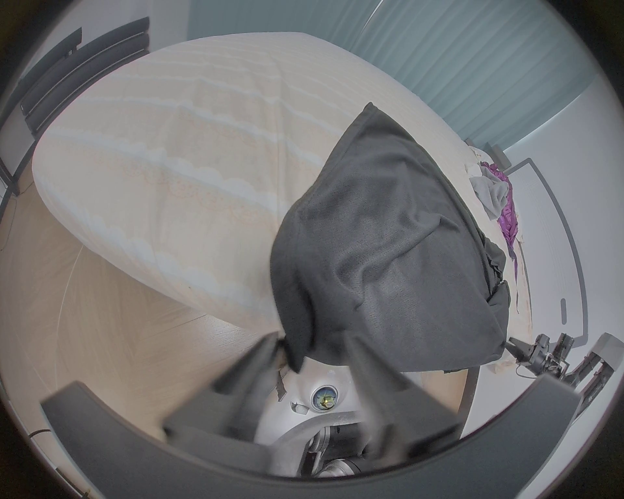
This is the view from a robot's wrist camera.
[INFO] farther of point (287, 137) and point (238, 279): point (287, 137)
[INFO] distance camera to point (371, 256): 15.4 cm
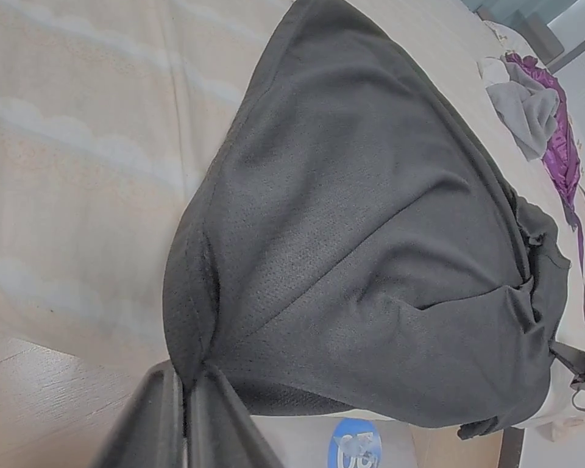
[INFO] farther of point (344, 28) and point (86, 19): point (344, 28)
[INFO] distance camera to point (31, 250): 10.4 cm
